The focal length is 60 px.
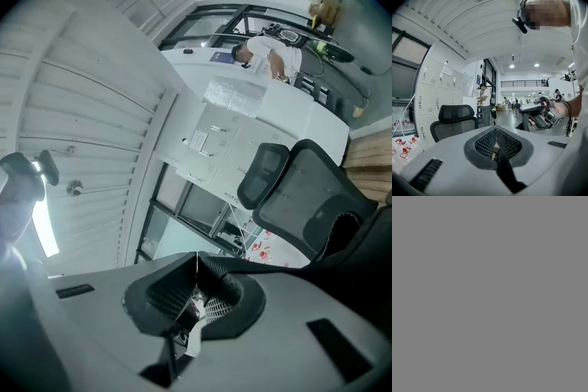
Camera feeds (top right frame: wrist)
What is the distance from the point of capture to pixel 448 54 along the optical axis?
1.212m

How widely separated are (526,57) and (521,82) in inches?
93.43

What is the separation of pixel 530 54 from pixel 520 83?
2.762 metres

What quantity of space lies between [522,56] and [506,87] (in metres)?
3.195

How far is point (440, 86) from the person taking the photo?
82.6cm

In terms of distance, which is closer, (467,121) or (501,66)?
(467,121)

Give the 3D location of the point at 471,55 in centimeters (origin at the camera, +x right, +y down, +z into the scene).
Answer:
(-67.9, -151.8, 175.2)

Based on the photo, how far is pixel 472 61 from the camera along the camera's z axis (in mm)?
1883

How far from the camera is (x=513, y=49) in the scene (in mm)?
1262

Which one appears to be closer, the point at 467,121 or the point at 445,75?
the point at 467,121

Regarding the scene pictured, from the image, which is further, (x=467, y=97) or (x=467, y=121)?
(x=467, y=97)

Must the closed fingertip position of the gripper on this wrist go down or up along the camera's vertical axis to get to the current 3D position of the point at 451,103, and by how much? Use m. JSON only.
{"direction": "down", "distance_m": 0.063}

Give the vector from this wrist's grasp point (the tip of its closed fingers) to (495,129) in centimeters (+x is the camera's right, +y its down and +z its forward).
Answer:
(-0.5, 0.4, -1.2)

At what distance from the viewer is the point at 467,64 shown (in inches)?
76.41

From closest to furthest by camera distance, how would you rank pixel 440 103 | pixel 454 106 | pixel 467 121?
pixel 454 106 < pixel 467 121 < pixel 440 103

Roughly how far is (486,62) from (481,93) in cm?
273.0

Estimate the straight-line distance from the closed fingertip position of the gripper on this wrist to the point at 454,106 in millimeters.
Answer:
599

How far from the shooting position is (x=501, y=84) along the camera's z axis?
18.763 feet

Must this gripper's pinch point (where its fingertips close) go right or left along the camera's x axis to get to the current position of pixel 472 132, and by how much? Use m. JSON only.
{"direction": "left", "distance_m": 0.043}

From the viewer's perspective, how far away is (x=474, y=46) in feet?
4.772

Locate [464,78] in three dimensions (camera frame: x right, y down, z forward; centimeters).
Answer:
(-66.7, -53.0, 143.2)

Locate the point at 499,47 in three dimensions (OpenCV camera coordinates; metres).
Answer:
(0.258, -1.507, 1.388)

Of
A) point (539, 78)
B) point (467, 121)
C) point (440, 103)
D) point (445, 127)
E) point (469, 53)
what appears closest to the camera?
point (445, 127)

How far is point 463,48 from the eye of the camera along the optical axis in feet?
4.841

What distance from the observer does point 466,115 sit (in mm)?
584

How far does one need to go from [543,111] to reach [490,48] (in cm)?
210.6

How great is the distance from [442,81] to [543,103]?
1277mm
